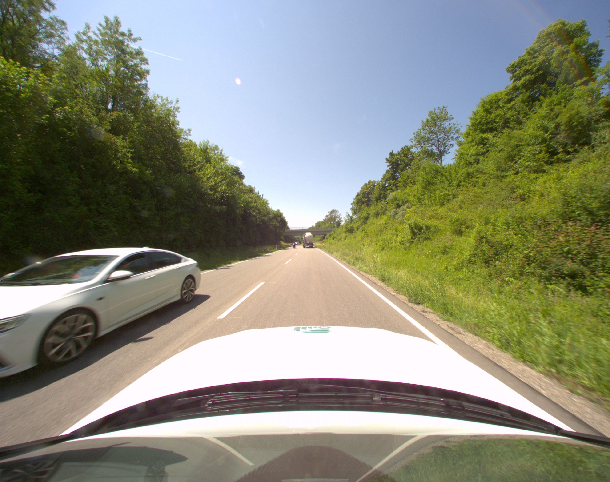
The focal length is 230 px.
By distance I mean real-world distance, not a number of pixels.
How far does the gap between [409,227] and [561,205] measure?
10.3 metres

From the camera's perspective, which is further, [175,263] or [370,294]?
[370,294]

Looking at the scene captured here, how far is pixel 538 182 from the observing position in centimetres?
1181

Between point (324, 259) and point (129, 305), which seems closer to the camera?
point (129, 305)

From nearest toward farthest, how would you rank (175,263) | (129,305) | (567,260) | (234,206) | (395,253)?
(129,305), (175,263), (567,260), (395,253), (234,206)

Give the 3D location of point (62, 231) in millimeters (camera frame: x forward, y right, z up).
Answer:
(10007, -10844, 329)

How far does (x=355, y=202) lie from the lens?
69024mm

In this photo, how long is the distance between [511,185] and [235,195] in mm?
26665

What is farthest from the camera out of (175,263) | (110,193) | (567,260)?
(110,193)

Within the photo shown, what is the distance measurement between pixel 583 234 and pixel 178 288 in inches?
430

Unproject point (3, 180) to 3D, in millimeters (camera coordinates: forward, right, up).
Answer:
(8155, -10934, 2083)

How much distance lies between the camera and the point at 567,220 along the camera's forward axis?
25.6 feet

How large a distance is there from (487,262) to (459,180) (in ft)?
56.4

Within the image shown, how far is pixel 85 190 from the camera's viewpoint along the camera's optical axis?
10.6 m

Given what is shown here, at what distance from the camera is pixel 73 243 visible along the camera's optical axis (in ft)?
34.2

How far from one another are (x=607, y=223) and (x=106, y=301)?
39.0 feet

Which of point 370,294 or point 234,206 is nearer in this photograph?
point 370,294

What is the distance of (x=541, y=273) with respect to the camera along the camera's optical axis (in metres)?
6.94

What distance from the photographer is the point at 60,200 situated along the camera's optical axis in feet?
31.9

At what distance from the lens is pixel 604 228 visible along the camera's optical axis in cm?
652

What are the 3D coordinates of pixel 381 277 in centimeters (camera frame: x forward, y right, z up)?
(920, 291, -150)

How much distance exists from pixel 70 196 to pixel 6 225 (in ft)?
7.11

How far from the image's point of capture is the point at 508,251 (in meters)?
8.69
